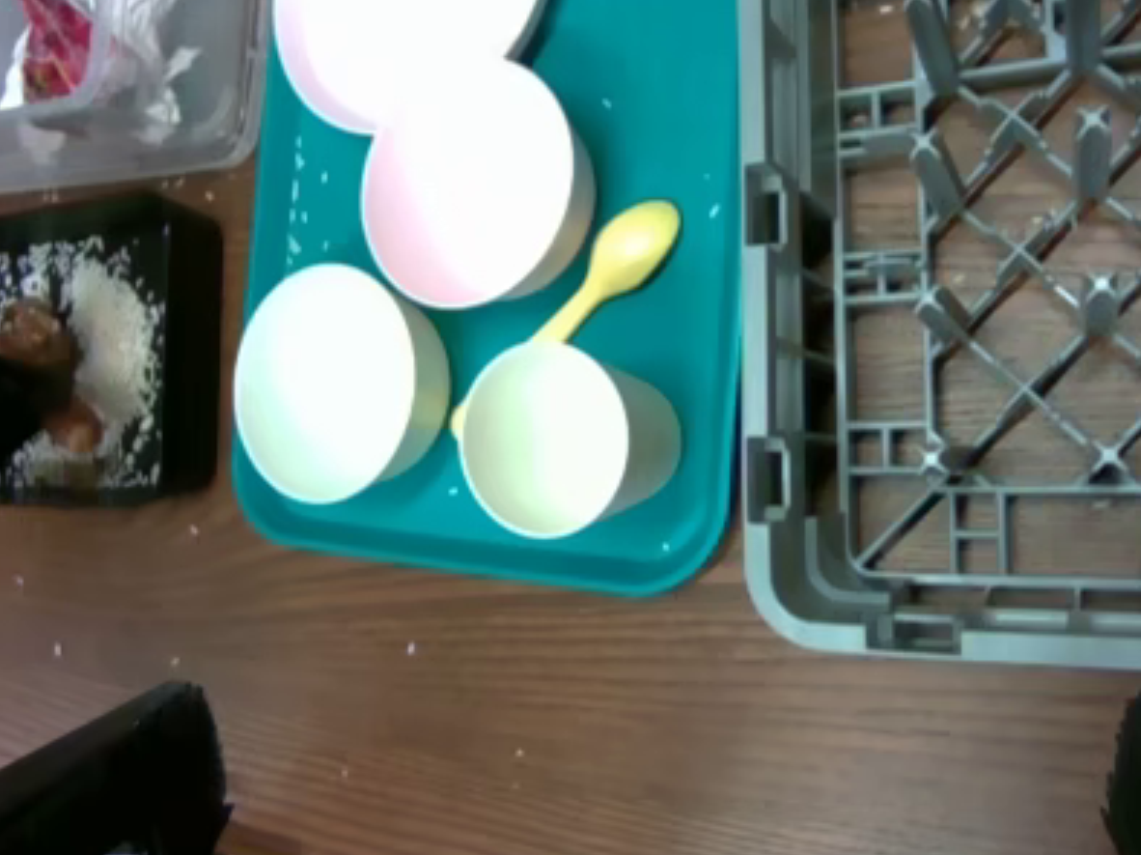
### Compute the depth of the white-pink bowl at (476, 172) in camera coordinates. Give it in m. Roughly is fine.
0.48 m

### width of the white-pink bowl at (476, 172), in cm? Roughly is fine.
12 cm

